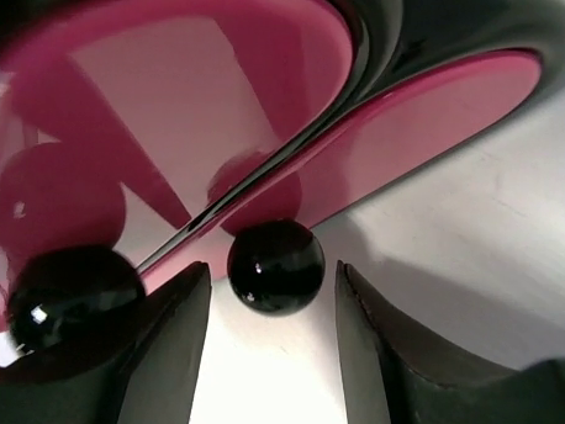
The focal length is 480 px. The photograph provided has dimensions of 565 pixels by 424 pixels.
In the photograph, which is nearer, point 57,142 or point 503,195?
point 57,142

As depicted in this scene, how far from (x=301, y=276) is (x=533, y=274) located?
6.2 cm

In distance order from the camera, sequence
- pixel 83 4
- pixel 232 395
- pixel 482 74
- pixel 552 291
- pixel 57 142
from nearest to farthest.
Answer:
pixel 83 4, pixel 57 142, pixel 482 74, pixel 552 291, pixel 232 395

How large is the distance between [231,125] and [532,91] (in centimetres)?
7.0

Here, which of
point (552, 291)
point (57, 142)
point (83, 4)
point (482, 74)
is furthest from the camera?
point (552, 291)

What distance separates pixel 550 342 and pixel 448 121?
6.4cm

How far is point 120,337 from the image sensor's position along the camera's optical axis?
87 millimetres

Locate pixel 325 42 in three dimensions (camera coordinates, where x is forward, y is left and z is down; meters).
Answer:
(0.066, -0.006, -0.023)

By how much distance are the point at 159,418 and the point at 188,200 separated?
0.04 meters

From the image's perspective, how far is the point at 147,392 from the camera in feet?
0.27

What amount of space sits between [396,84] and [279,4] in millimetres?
35

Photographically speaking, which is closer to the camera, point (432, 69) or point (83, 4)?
point (83, 4)

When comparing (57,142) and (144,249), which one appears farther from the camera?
(144,249)

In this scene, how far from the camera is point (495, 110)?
0.361 ft

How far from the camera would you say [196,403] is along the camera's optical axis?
0.895 ft

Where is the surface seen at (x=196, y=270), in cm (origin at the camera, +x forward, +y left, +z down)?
(13.4, 2.4, 1.6)

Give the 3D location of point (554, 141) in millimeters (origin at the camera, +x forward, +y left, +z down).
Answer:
(117, -67, -18)

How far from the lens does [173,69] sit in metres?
0.06

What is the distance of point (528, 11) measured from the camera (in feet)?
0.27

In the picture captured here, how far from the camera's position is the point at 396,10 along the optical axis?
0.220ft

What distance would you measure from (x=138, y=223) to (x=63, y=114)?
4.7cm

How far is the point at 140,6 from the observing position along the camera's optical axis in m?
0.05

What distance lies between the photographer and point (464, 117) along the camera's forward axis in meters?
0.11
